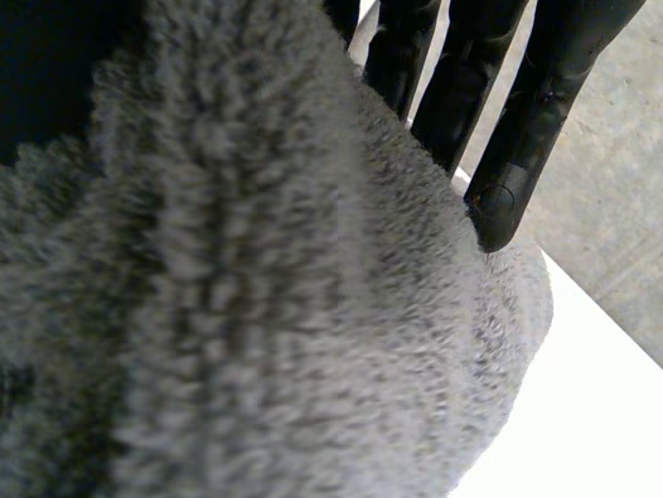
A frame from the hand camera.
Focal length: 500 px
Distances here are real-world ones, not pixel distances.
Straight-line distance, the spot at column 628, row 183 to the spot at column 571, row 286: 0.15 metres.
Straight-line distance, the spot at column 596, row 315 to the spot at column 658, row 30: 0.35 metres.
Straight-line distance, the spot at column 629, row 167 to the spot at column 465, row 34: 0.55 metres.
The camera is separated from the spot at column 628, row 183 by 0.58 metres.
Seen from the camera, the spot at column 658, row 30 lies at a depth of 0.57 metres.
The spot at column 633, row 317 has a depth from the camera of 0.56 metres.
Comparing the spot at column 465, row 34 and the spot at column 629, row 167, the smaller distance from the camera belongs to the spot at column 465, row 34.
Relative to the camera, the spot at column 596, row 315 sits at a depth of 0.52 metres.
